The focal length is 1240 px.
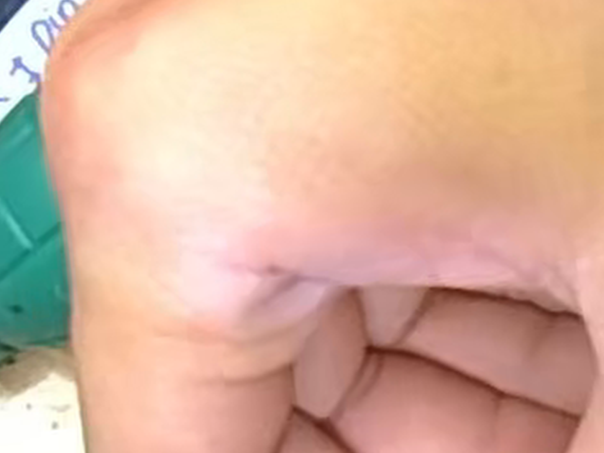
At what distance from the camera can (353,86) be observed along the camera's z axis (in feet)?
0.33

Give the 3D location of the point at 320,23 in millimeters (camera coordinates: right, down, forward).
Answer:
(2, -16, 99)

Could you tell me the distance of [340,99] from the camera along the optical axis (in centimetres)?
9.9

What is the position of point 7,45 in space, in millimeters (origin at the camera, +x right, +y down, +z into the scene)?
(-77, -47, 320)

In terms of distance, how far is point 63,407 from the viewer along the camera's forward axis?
1.015 feet

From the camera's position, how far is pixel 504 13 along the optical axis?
0.10 meters

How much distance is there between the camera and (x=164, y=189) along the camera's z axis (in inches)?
4.07

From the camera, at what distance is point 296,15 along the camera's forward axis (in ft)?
0.33

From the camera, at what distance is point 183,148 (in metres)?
0.10

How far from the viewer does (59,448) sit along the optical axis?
30.6 cm

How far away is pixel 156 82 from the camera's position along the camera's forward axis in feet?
0.33
